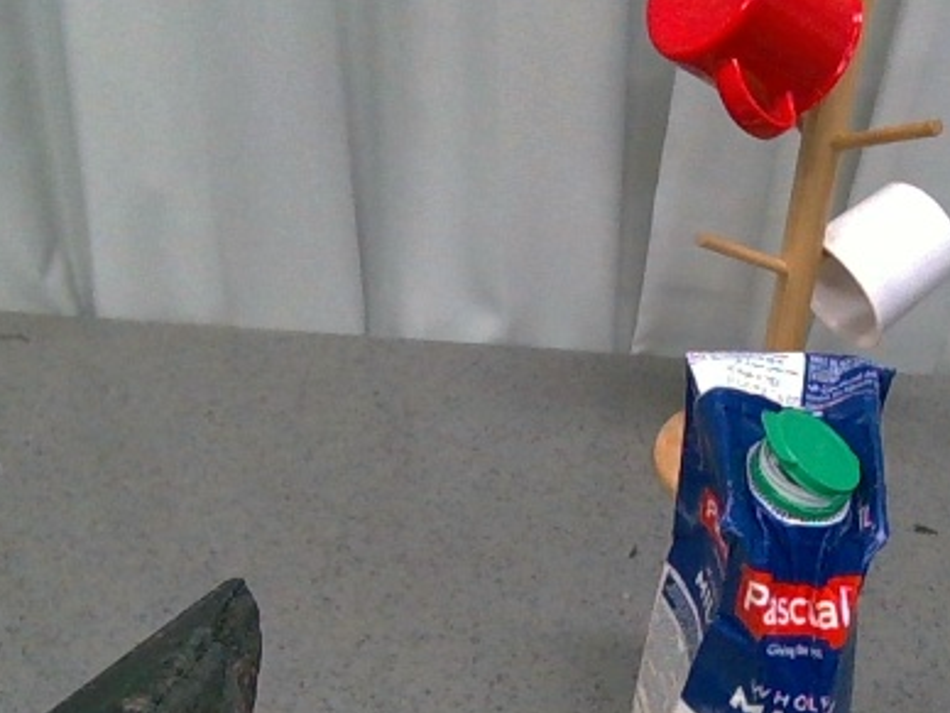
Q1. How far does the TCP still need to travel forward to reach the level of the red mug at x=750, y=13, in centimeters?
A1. 34.7 centimeters

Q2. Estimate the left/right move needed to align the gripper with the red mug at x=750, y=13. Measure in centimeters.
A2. 6.3 centimeters right

